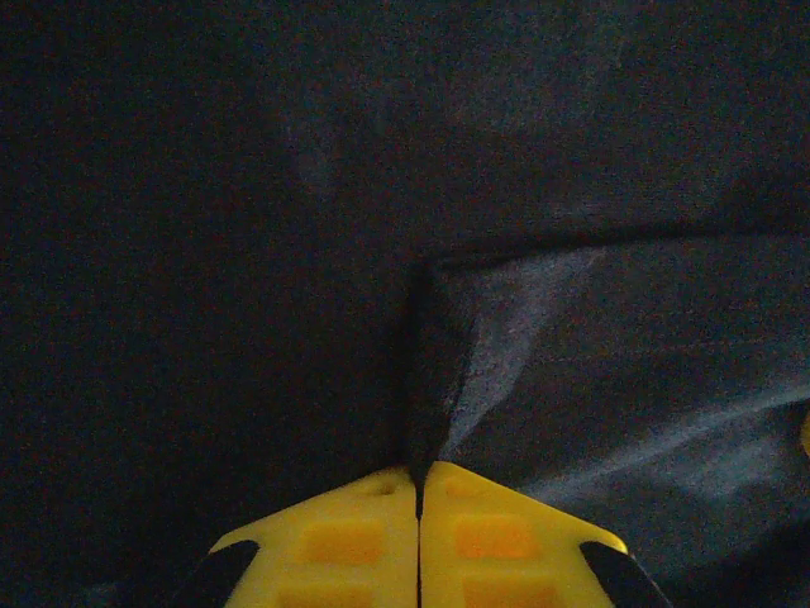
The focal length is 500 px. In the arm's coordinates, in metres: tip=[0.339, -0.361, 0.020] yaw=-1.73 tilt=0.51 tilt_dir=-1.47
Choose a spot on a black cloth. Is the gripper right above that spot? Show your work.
Black cloth: pixel (243, 174)
Going straight down, the gripper lands at: (402, 471)
Gap right in the picture ≈ -0.024 m
Gap up in the picture ≈ 0.058 m
Picture right, in the arm's axes = (cos(yaw), sin(yaw)) = (cos(-1.73), sin(-1.73)) = (-0.159, -0.987)
Picture up, in the arm's axes = (-sin(yaw), cos(yaw)) = (0.987, -0.159)
Move = gap right * picture right + gap up * picture up = -0.024 * (-0.159, -0.987) + 0.058 * (0.987, -0.159) = (0.061, 0.014) m
Target = tip + move = (0.339, -0.361) + (0.061, 0.014) = (0.400, -0.347) m
Length of the move = sqrt(0.061^2 + 0.014^2) = 0.063 m
Lined up (within 0.02 m)? 0.063 >= 0.02, so no
